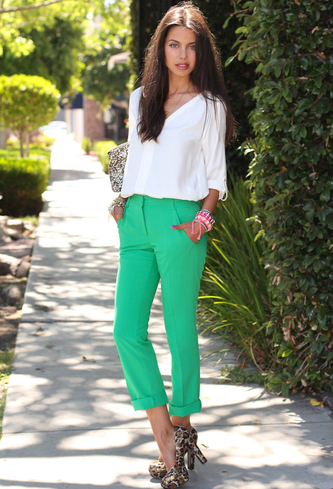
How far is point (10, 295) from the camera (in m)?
6.465
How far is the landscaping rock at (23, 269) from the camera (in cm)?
750.4
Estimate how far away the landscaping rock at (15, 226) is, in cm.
1075.0
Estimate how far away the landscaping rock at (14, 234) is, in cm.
994.5
